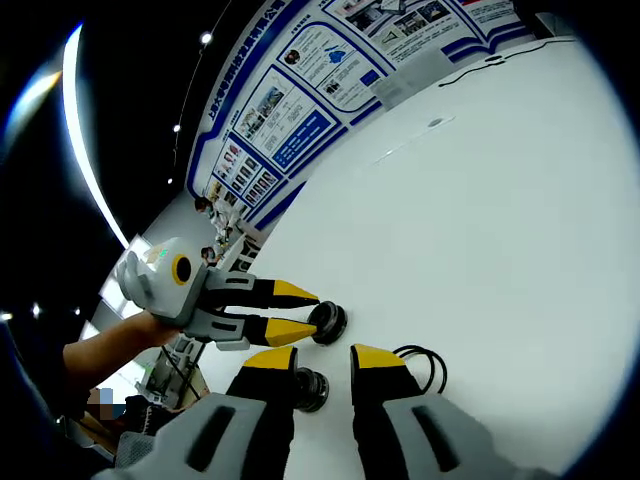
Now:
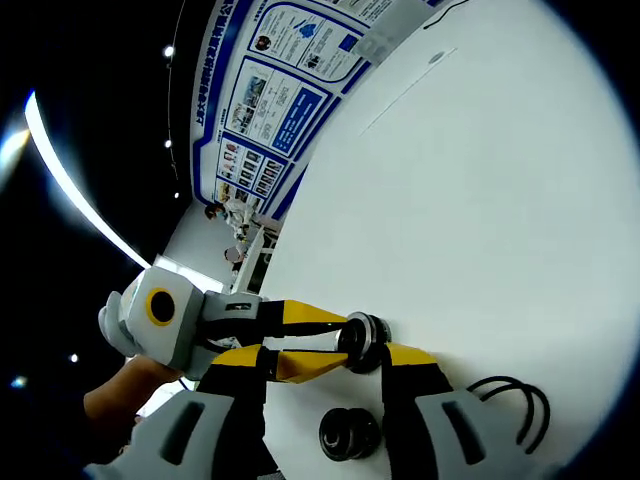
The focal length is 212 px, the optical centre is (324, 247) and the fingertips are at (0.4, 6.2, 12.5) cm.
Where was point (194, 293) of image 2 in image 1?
[202, 266]
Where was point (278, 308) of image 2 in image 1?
[270, 285]
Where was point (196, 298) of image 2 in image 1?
[203, 270]
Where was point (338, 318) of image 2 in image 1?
[313, 296]
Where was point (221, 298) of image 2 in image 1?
[221, 273]
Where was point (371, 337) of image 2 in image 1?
[333, 320]
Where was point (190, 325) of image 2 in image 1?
[196, 290]
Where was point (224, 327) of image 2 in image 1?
[223, 296]
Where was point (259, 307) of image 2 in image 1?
[254, 282]
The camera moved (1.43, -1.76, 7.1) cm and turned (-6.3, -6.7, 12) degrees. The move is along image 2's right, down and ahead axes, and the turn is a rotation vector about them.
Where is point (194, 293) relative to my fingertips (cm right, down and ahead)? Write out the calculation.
Same point in image 1: (202, 266)
Lens distortion: too large to triangulate
Depth ≈ 13.8 cm
Right of the camera ≈ -9.9 cm
Down from the camera ≈ 3.5 cm
From the fingertips = (right, down, depth) - fingertips = (-9.9, 3.5, 13.8) - (0.4, 6.2, 12.5) = (-10.3, -2.7, 1.3) cm
Is that point where the fingertips would close? no
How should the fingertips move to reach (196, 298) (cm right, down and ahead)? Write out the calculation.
Same point in image 1: (203, 270)
Lens distortion: too large to triangulate
Depth ≈ 14.3 cm
Right of the camera ≈ -10.1 cm
Down from the camera ≈ 4.1 cm
From the fingertips = (right, down, depth) - fingertips = (-10.1, 4.1, 14.3) - (0.4, 6.2, 12.5) = (-10.5, -2.1, 1.8) cm
Is that point where the fingertips would close? no
